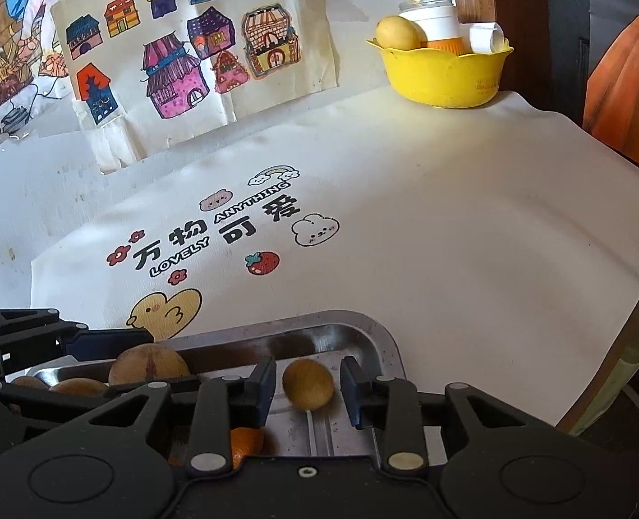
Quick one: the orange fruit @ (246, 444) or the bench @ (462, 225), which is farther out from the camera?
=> My answer is the bench.
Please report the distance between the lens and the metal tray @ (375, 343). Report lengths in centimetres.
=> Around 17 cm.
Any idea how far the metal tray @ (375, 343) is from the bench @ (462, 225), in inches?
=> About 6 in apart.
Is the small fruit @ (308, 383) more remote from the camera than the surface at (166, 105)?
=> No.
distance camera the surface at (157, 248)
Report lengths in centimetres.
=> Depth: 32 cm.
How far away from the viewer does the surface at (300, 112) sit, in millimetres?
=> That's 483 mm.
